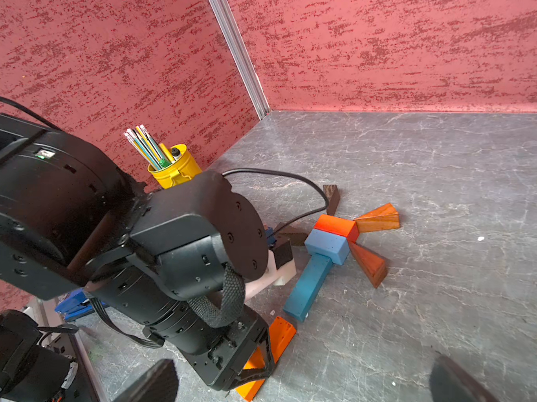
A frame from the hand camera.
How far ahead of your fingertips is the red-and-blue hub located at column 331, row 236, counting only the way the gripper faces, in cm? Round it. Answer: about 28cm
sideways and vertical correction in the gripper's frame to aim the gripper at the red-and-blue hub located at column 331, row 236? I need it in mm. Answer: right: 44mm, then down: 97mm
